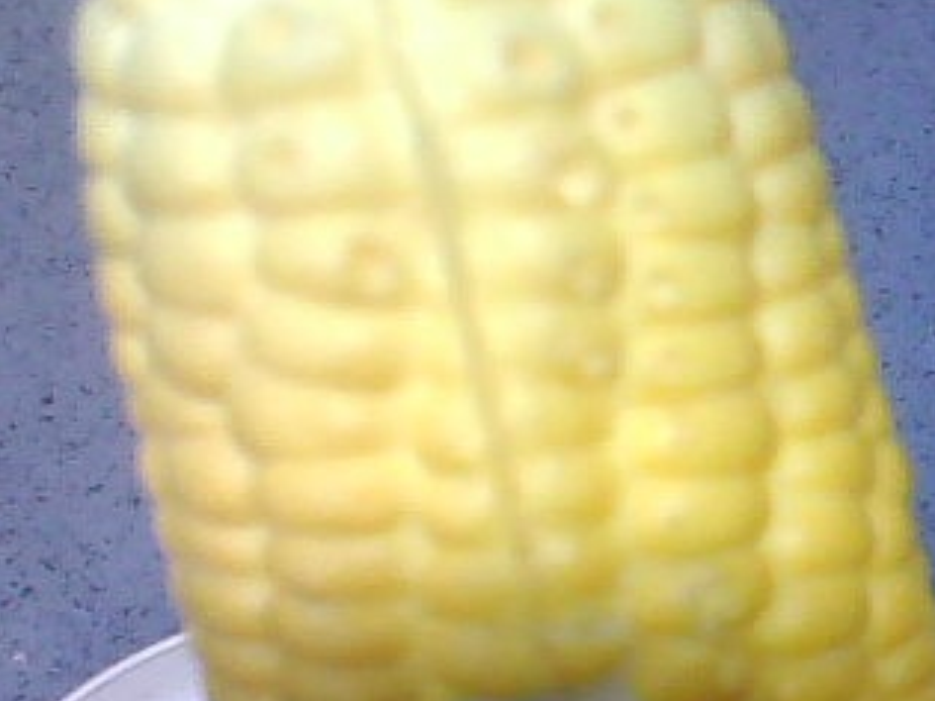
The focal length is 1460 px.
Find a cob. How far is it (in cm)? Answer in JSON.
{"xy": [523, 467], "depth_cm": 7.7}
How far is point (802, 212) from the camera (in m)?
0.08
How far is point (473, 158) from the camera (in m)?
0.07
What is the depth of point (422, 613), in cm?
7.8
